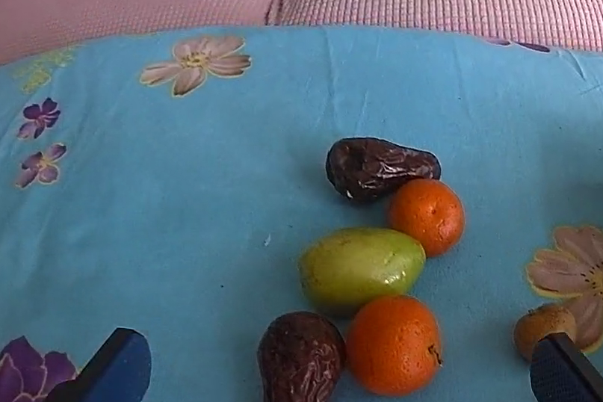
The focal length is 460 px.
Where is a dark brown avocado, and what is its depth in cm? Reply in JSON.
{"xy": [379, 167], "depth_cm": 21.6}
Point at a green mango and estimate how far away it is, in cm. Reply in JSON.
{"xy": [362, 270], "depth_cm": 18.1}
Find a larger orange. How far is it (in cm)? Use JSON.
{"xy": [393, 344], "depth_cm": 15.6}
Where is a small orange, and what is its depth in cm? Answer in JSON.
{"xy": [427, 216], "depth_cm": 20.3}
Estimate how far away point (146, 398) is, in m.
0.17
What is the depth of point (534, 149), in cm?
25.5
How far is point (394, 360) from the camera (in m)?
0.15
